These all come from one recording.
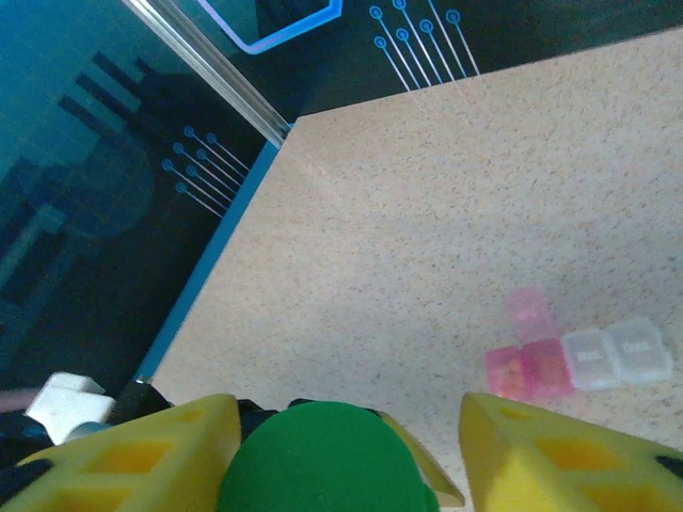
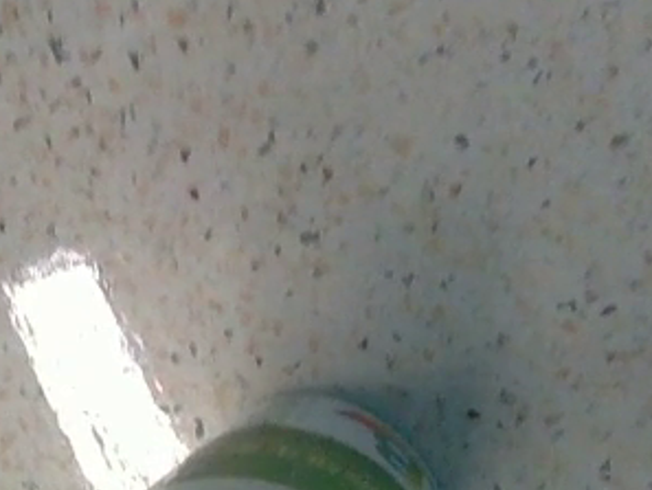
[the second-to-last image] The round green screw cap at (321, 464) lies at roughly 8 cm from the camera.
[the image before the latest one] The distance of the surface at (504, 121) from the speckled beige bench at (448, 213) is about 13 cm.
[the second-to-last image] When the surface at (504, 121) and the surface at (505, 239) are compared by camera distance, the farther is the surface at (504, 121).
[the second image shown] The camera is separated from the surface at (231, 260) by 17 cm.
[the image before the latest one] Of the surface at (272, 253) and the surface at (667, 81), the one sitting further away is the surface at (272, 253).
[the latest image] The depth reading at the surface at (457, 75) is 17 cm.
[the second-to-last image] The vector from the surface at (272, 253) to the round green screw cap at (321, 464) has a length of 55 cm.
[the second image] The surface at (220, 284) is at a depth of 17 cm.
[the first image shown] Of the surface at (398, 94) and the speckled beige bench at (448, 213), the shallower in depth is the speckled beige bench at (448, 213).
